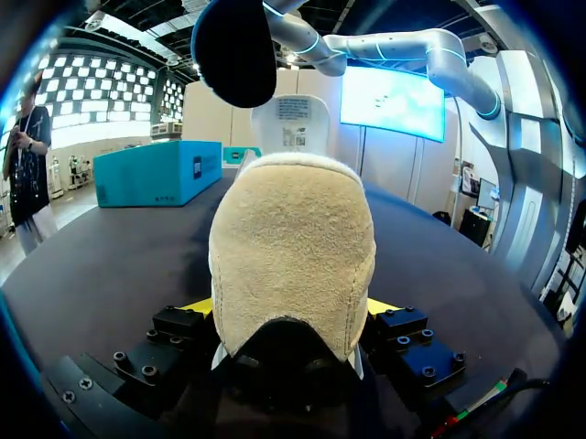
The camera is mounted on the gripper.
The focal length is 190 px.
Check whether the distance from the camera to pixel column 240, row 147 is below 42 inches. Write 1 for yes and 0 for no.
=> 0
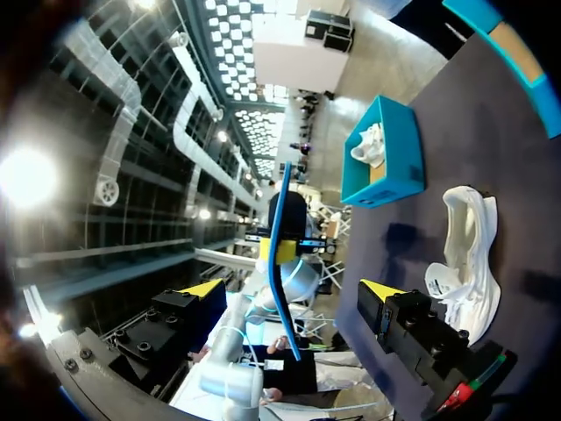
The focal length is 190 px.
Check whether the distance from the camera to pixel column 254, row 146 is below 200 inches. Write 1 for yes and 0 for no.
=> 0
